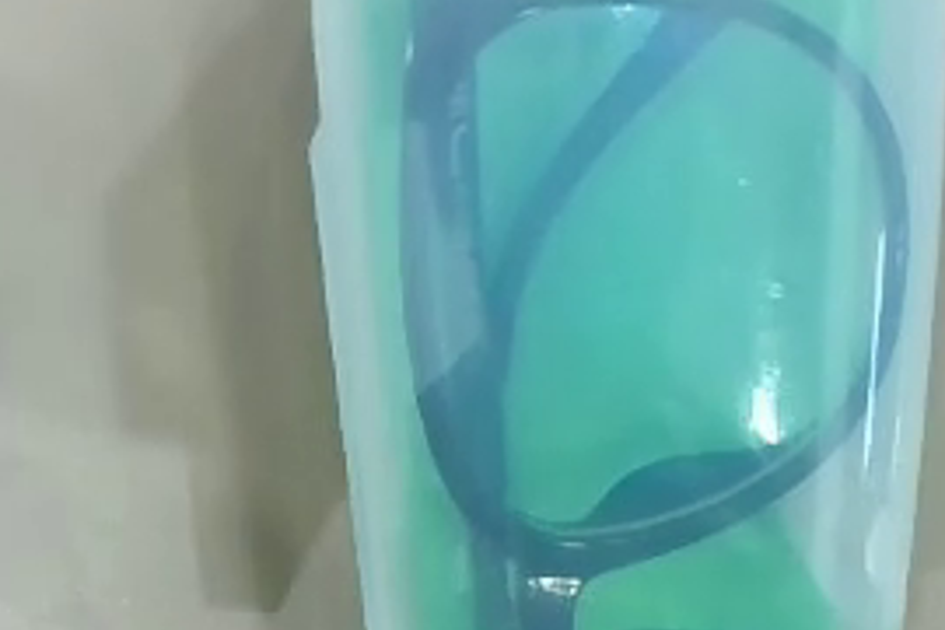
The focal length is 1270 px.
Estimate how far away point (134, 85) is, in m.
0.132
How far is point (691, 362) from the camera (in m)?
0.114
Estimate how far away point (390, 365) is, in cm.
11.4
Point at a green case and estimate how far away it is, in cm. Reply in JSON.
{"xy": [621, 386], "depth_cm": 11.4}
